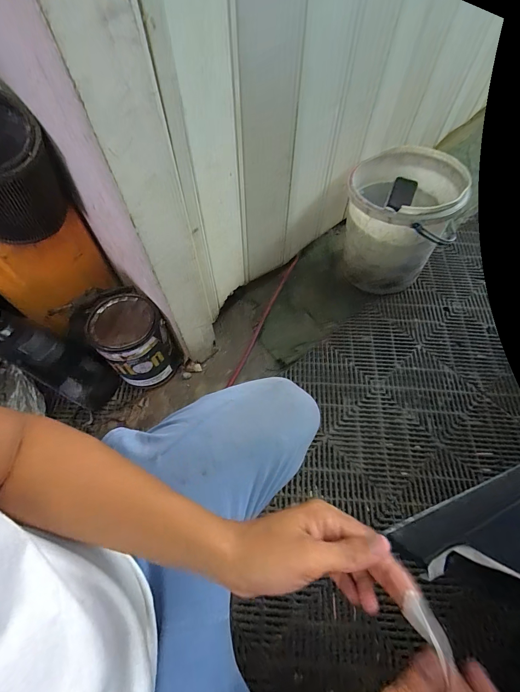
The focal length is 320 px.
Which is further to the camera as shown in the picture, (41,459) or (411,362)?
(411,362)

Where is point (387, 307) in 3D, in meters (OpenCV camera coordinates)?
(0.401, -0.121, 0.991)

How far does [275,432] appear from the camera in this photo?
1.494 feet

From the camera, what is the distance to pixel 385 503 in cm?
73.1

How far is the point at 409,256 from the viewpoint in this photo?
2.805ft

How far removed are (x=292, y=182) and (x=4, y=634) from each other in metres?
0.850

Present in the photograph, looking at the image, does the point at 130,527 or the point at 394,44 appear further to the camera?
the point at 394,44

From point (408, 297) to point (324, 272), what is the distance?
0.276 metres

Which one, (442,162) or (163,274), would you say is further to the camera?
(442,162)

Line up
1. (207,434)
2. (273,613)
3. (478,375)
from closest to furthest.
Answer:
(207,434) < (273,613) < (478,375)

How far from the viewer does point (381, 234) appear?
2.692ft

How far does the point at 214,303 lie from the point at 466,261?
870 mm

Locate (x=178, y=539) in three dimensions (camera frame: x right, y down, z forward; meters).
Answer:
(-0.070, 0.167, 0.273)

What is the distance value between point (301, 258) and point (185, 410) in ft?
2.460

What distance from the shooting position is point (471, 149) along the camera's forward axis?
1.424 meters

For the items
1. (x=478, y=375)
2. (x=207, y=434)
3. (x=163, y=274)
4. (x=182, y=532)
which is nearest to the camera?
(x=182, y=532)

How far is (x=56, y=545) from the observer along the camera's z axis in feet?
0.958

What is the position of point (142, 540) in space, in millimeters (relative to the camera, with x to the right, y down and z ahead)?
(-105, 174, 281)

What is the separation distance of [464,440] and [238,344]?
65.0 cm

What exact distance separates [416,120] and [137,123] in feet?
3.414

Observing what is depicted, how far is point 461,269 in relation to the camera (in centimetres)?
105.7

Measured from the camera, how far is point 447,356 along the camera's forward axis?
0.912 metres

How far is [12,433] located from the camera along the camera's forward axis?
29.0cm
